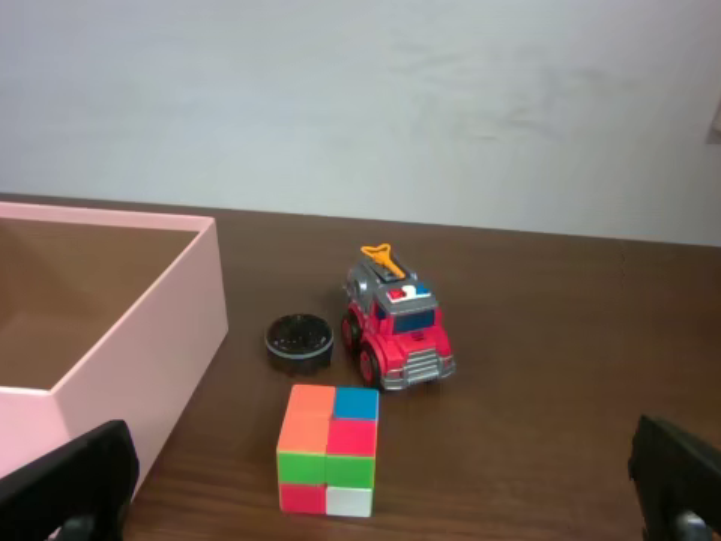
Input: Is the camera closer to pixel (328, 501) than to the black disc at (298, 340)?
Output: yes
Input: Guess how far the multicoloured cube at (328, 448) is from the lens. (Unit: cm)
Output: Close to 25 cm.
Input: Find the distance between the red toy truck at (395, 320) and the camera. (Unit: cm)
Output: 34 cm.
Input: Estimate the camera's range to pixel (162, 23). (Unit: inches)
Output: That's 22 in.
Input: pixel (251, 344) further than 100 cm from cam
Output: no
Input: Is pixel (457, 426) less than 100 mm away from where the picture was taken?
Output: no
